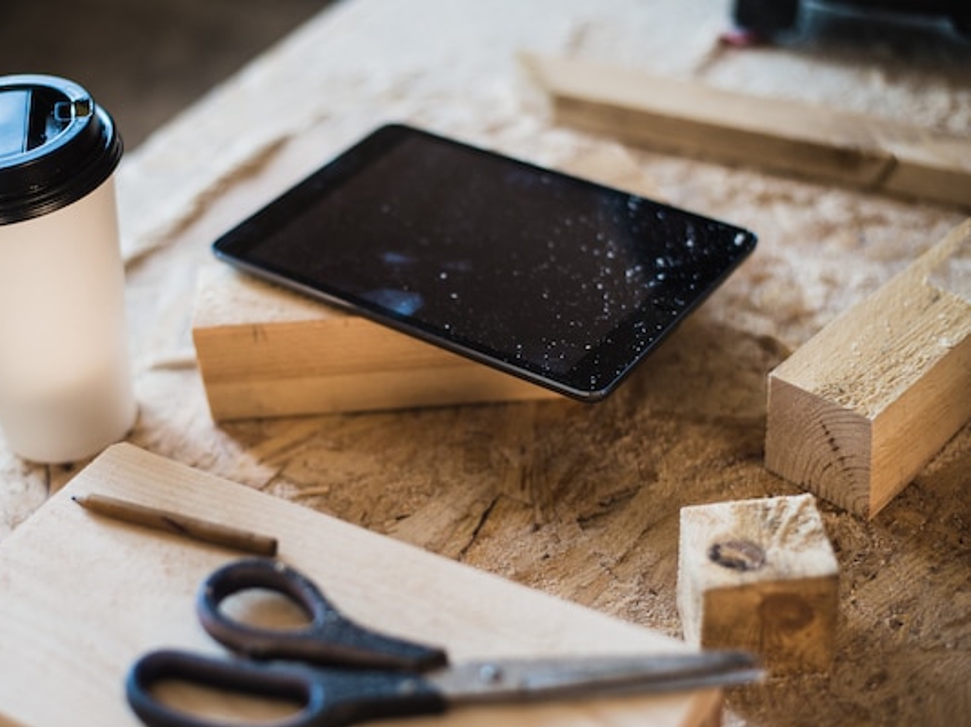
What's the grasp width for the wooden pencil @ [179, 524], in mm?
7 mm wide.
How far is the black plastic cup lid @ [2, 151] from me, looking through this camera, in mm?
Its depth is about 716 mm.
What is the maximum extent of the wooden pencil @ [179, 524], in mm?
It measures roughly 75 mm.
